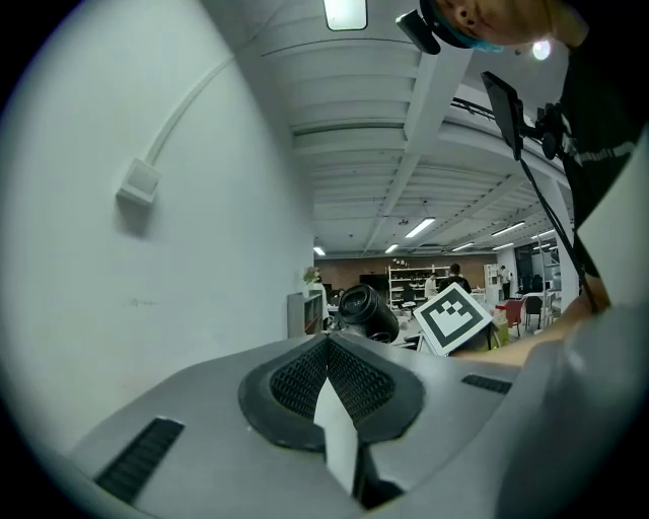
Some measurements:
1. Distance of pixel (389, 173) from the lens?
approx. 200.1 cm
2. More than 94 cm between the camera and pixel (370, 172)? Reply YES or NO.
YES
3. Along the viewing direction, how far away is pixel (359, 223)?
approx. 391.1 cm
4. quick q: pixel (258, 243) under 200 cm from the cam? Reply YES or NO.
YES
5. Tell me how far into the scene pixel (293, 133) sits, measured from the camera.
approx. 130.6 cm
